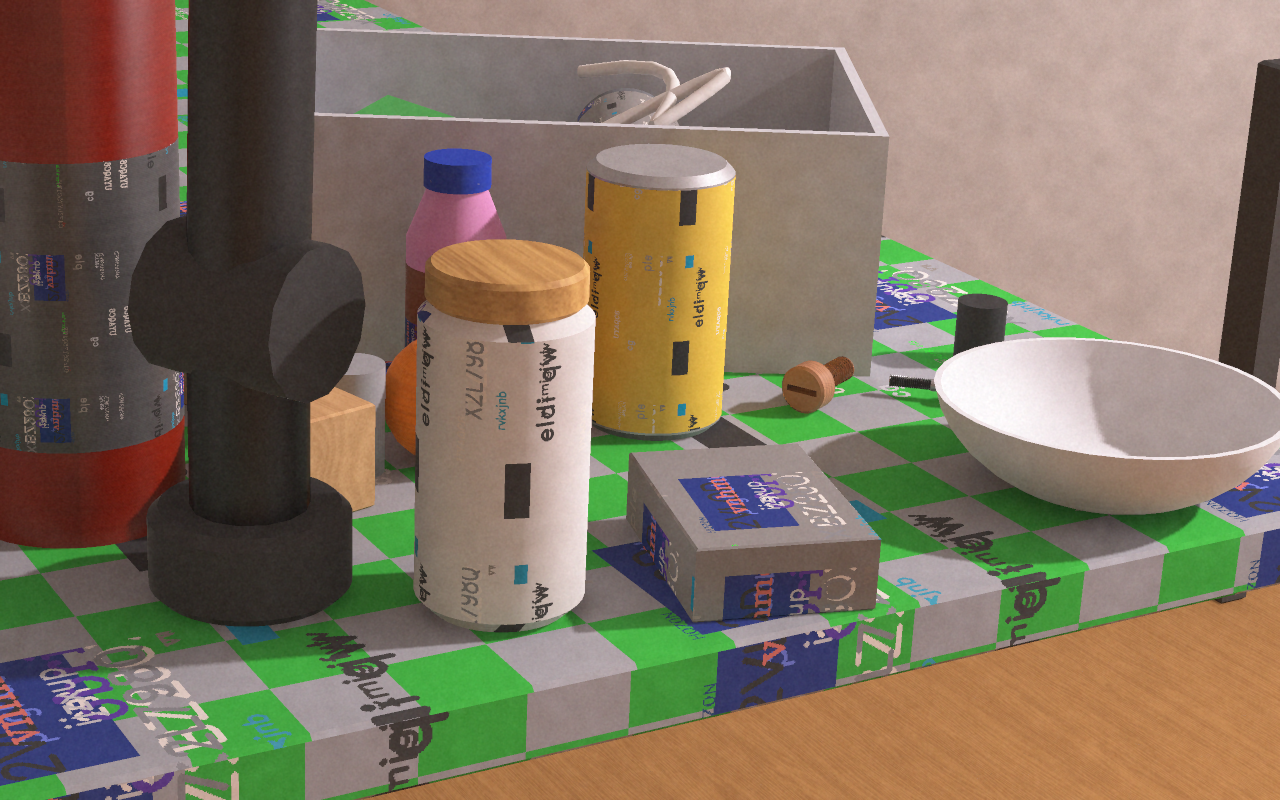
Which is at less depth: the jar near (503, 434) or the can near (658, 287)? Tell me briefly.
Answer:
It looks like the jar is nearer.
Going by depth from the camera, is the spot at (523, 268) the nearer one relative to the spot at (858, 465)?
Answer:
yes
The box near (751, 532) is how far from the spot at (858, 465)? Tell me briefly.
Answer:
Straight line: 164 millimetres.
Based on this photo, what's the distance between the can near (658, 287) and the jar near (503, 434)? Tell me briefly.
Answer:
The distance is about 213 millimetres.
